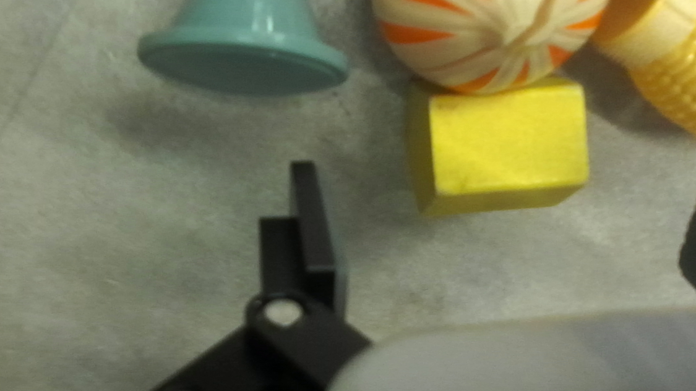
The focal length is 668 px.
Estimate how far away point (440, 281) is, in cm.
24.3
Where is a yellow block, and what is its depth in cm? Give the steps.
Location: (504, 157)
Edge pixels: (406, 150), (586, 139)
Size in pixels = √((586 - 406)² + (150 - 139)²) = 180 px
Real size ≈ 4.7 cm
Distance = focal length × real size / size in pixels = 668 × 4.7 / 180 = 17.4 cm
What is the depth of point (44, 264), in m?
0.23
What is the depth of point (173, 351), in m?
0.26
